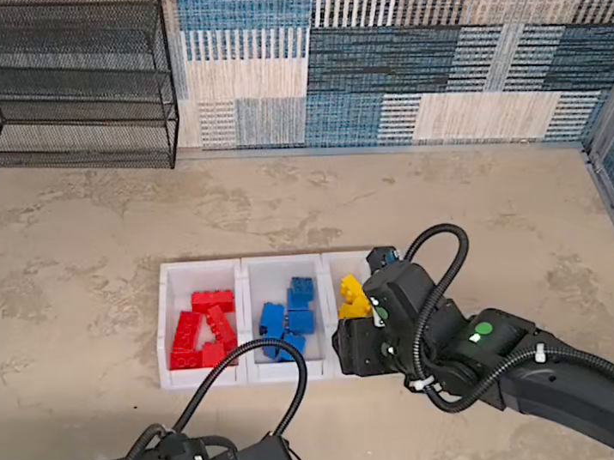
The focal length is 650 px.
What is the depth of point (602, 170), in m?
1.254
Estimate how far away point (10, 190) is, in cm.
118.9
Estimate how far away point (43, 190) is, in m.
1.179
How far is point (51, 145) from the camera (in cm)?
123.4
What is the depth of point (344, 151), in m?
1.266
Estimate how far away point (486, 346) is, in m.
0.589
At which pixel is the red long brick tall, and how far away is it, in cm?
(185, 354), 94.2 cm
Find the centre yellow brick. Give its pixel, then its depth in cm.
(354, 298), 98.3 cm
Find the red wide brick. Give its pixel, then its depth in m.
(203, 301), 0.994 m
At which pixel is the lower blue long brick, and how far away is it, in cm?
(300, 319), 99.5 cm
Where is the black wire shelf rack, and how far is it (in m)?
(43, 70), 1.118 m
